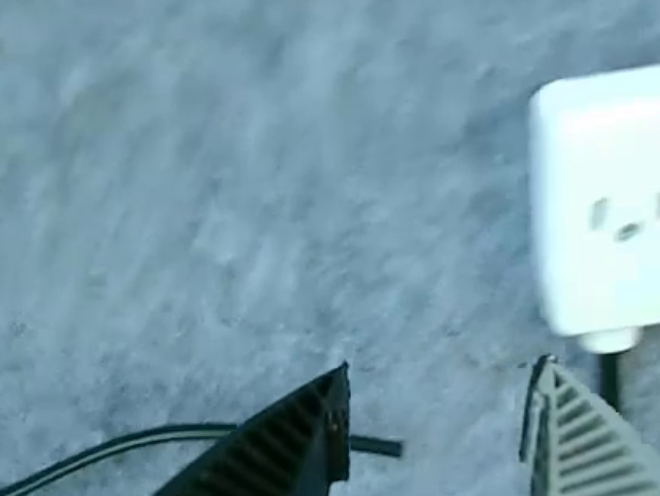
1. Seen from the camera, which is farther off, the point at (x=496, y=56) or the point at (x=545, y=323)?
The point at (x=545, y=323)
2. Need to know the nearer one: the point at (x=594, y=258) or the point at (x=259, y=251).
The point at (x=594, y=258)
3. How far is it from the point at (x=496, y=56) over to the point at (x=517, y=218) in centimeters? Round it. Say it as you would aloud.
Three centimetres
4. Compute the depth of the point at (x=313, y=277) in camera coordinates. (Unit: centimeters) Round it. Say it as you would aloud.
Sixteen centimetres
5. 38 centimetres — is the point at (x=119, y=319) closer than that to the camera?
Yes
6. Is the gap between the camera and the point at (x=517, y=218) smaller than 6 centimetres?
No
